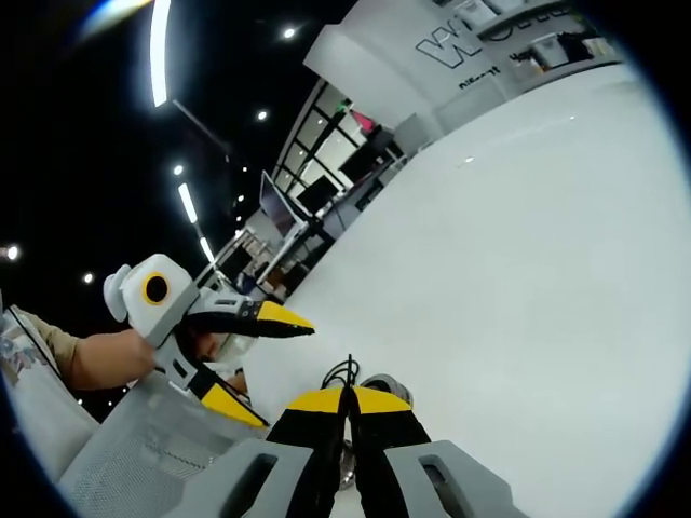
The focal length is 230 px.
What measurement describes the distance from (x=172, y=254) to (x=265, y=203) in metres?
3.55

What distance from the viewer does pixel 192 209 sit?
2568mm

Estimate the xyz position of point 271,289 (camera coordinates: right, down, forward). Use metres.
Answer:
(-1.284, 0.277, 3.651)

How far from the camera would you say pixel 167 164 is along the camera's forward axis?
1.70 m

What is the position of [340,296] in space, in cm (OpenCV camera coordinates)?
(-1.3, 3.7, 36.5)

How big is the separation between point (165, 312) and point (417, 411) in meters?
0.21

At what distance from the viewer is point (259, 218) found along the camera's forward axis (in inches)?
166.74

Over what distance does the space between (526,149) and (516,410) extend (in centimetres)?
36.1

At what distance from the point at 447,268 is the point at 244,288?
12.269 ft

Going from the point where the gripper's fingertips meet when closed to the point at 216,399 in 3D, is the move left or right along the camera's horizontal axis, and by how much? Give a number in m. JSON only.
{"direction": "left", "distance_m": 0.104}

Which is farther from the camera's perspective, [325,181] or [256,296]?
[256,296]

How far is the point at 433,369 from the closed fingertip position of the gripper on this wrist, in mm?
55

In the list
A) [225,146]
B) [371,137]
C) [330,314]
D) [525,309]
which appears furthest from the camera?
[371,137]

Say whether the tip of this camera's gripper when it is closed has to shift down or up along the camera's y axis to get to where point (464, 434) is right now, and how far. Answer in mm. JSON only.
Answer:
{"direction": "down", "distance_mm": 23}

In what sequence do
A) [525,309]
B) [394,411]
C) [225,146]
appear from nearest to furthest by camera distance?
[394,411] → [525,309] → [225,146]

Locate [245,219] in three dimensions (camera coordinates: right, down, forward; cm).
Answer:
(-207.9, -108.4, 419.3)

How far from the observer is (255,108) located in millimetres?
2188

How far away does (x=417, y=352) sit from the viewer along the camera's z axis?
0.527 feet

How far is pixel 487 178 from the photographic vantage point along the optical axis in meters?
0.27

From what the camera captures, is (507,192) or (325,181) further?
(325,181)

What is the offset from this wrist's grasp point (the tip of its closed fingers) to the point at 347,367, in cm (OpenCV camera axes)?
(-0.5, 3.0, 8.4)

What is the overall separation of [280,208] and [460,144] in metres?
0.65

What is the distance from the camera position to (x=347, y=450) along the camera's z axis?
11.5 centimetres

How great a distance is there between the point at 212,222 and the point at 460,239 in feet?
14.23

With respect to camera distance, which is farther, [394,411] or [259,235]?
[259,235]

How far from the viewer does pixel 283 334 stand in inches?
7.13

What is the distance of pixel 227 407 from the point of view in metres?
0.13
